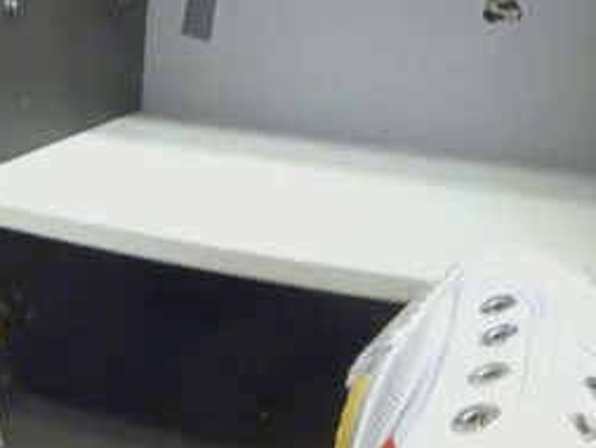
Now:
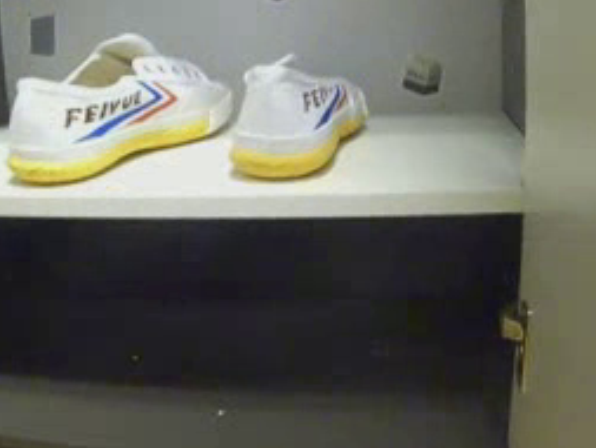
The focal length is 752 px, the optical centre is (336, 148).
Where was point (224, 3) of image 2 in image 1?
[424, 14]
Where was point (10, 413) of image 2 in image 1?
out of view
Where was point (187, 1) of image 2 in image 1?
[380, 4]
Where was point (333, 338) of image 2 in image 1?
hidden
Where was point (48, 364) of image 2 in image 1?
[159, 409]
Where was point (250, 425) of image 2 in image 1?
out of view
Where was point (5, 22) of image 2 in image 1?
out of view
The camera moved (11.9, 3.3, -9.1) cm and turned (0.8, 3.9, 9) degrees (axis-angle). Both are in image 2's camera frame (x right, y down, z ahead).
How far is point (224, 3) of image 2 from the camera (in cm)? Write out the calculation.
In image 1: (424, 14)
Lens distortion: too large to triangulate
Estimated depth ≈ 69.2 cm
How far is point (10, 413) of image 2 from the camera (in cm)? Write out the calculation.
In image 1: out of view, so can't triangulate
Estimated depth ≈ 50.3 cm
